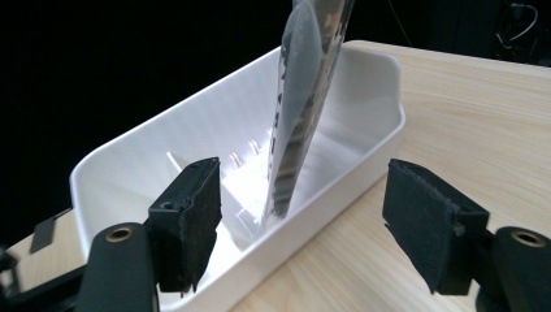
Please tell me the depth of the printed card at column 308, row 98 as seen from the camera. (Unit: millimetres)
133 millimetres

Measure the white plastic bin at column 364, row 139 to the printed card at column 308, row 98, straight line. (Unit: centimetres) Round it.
16 centimetres

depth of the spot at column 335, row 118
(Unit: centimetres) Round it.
31 centimetres

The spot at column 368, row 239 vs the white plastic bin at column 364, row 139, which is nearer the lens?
the spot at column 368, row 239

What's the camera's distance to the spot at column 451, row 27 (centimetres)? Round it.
115 centimetres

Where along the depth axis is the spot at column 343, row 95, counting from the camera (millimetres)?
285 millimetres

